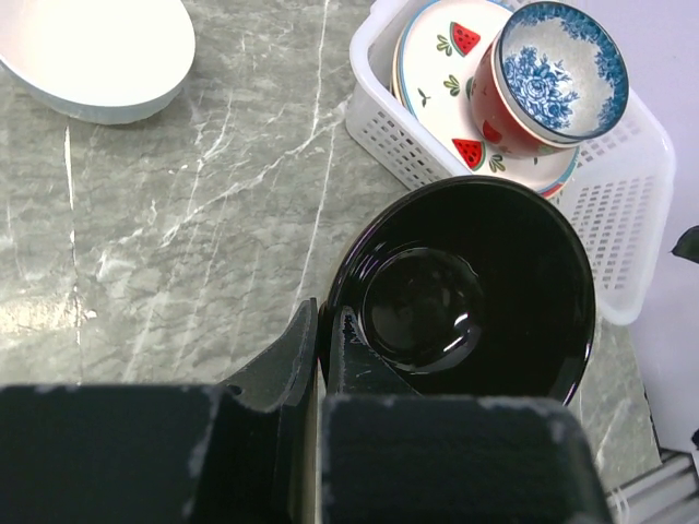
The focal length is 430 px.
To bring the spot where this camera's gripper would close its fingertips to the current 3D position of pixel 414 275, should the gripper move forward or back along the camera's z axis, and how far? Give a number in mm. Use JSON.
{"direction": "forward", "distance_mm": 43}

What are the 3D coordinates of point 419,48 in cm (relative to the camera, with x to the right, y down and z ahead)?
(6.5, -19.6, 38.6)

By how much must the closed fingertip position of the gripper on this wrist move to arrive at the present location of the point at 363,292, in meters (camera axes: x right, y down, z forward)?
(0.012, -0.006, 0.030)

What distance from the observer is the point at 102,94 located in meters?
0.282

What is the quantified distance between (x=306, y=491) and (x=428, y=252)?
0.131 metres

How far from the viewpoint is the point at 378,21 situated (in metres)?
0.320

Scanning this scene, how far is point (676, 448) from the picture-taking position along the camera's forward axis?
1.796 ft

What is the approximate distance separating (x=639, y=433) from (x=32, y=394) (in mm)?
640

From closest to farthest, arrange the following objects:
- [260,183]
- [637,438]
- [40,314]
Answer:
1. [40,314]
2. [260,183]
3. [637,438]

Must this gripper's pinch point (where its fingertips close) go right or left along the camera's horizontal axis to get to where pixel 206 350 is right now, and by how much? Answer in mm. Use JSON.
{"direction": "left", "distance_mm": 99}

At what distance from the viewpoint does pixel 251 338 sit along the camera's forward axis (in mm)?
334

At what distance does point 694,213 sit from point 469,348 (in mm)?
496

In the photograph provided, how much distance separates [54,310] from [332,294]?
0.242m

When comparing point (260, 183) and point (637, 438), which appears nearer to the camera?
point (260, 183)

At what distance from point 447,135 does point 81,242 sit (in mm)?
304

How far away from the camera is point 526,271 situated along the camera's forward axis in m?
0.181

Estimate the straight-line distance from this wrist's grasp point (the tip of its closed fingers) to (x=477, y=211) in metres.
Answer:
0.071

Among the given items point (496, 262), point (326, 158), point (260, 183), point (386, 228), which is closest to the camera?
point (386, 228)

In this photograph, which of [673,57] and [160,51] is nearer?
[160,51]

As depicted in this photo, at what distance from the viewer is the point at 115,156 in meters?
0.318

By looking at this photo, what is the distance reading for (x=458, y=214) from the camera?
0.169 meters

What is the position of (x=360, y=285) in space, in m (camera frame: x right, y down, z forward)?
(0.005, 0.008, 0.175)

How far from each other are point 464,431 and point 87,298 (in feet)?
1.050

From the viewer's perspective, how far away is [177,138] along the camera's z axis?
34.1 cm

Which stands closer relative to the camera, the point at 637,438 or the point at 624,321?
the point at 624,321

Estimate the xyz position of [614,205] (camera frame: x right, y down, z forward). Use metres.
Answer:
(0.302, -0.067, 0.480)

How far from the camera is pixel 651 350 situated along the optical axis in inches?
21.54
